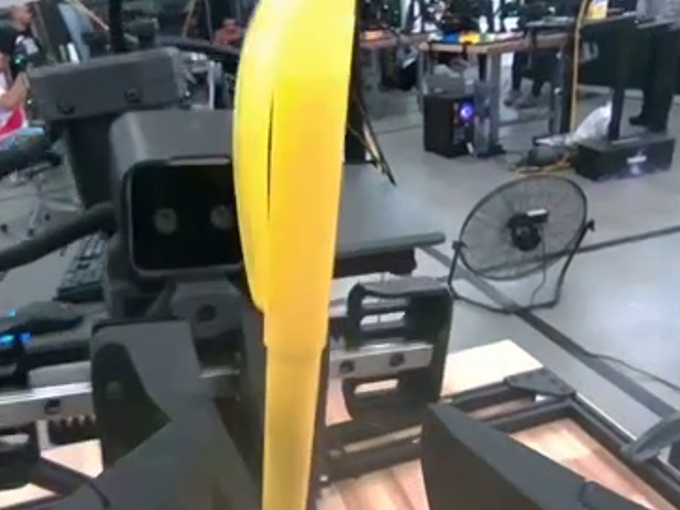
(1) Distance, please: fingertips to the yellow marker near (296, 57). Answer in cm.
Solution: 6.2 cm
